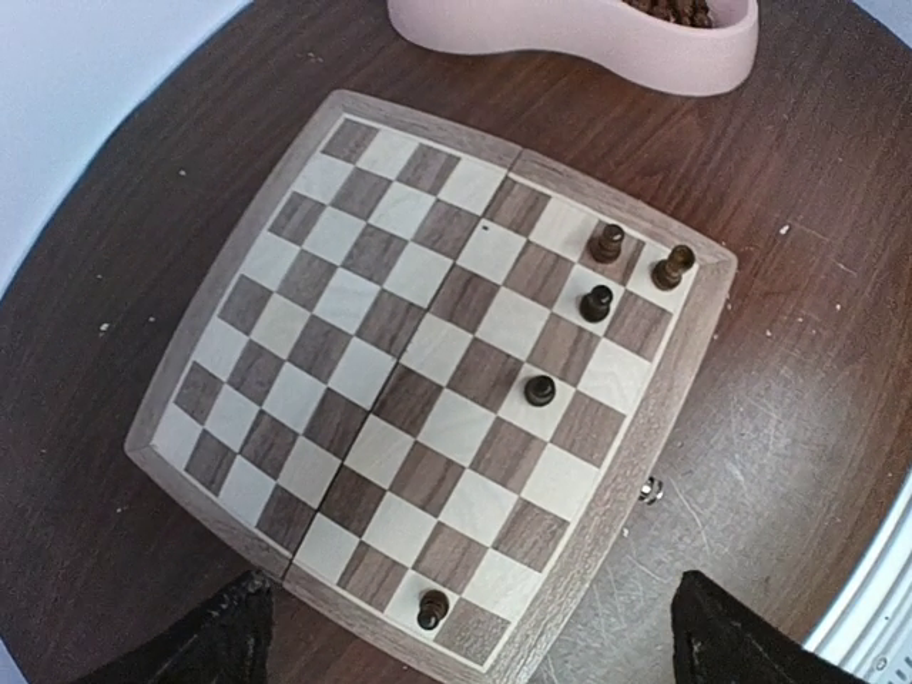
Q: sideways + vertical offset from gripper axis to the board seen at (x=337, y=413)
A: Go 7.3 cm to the left and 4.4 cm down.
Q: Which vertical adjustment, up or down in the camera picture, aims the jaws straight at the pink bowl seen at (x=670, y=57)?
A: Move the hand up.
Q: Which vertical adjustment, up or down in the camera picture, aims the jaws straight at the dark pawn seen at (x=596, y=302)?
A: Move the hand up.
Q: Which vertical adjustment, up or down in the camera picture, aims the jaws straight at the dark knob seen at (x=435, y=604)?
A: Move the hand down.
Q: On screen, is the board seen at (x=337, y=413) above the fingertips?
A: Yes.
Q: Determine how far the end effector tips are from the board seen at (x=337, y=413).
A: About 17.2 cm straight-line.
